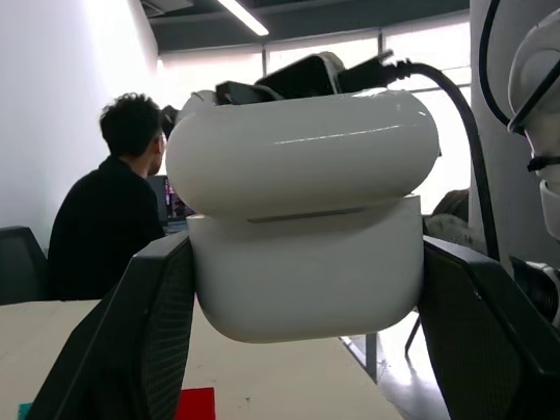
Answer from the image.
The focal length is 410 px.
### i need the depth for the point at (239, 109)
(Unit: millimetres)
It's 79 millimetres away.

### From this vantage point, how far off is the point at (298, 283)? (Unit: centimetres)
8.4 centimetres.

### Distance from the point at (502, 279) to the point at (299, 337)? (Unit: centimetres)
About 4.0 centimetres.

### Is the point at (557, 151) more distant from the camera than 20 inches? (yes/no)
no

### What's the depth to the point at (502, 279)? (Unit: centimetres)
Its depth is about 7.1 centimetres.

